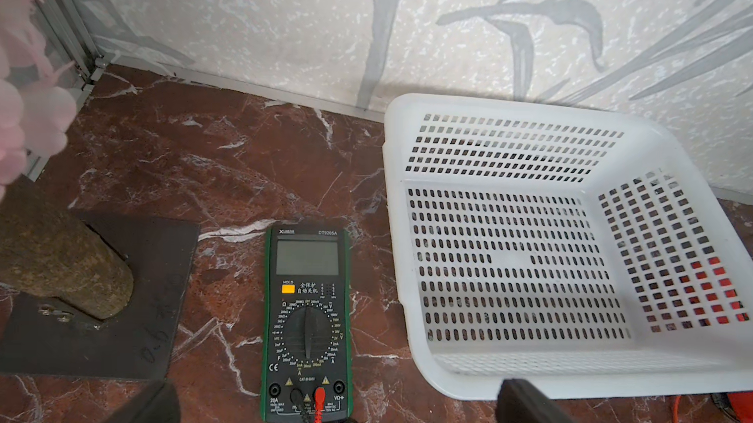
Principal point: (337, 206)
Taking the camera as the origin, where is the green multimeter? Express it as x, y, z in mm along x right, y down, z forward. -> -26, 119, 297
